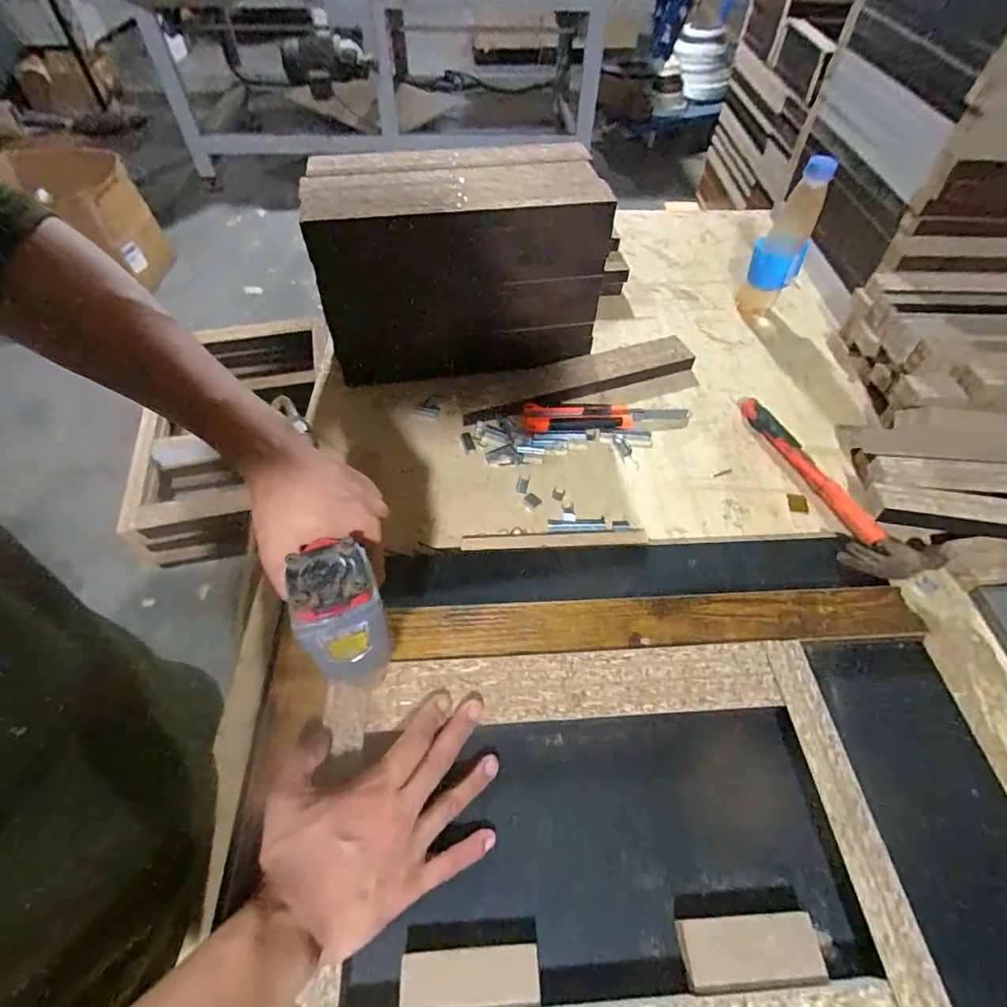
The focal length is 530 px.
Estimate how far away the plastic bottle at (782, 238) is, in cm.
70.1
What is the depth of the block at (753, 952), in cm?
32.1
